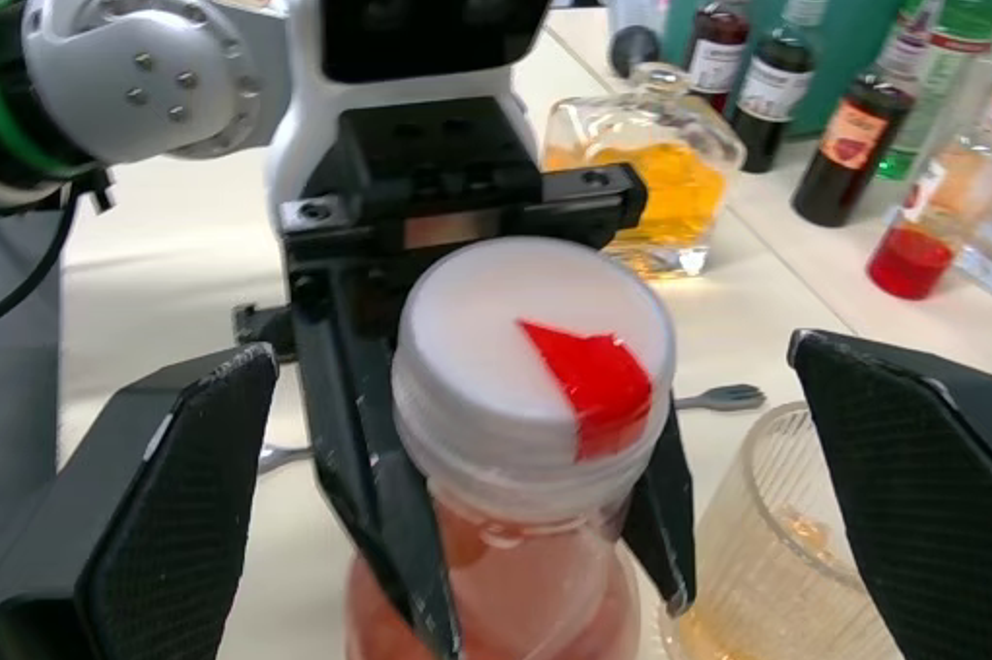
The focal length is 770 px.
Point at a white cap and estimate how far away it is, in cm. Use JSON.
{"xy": [490, 426], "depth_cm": 8.8}
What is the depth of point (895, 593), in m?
0.079
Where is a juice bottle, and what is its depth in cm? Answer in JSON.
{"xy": [532, 363], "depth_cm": 9.4}
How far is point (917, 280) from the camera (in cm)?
43.4
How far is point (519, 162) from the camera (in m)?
0.143
